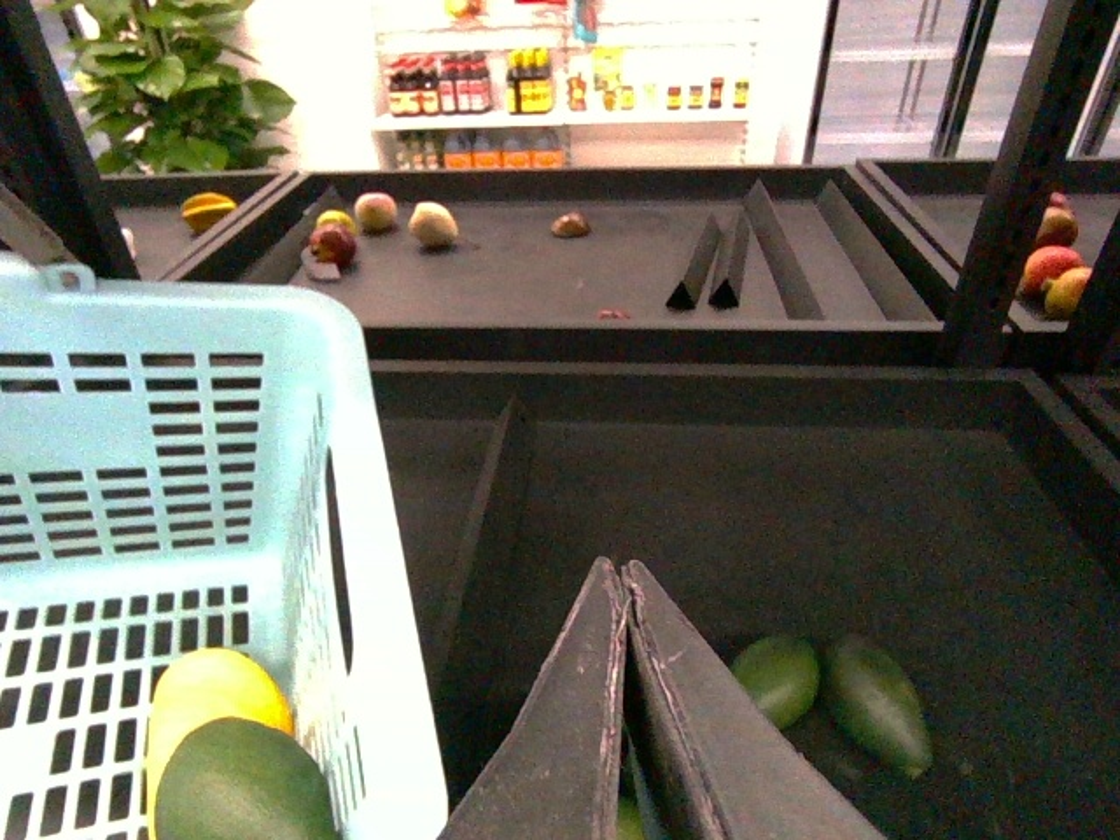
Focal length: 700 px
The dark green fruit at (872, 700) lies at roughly 48.1 cm from the camera.
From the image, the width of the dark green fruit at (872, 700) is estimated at 5.7 cm.
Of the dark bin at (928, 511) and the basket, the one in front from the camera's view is the basket.
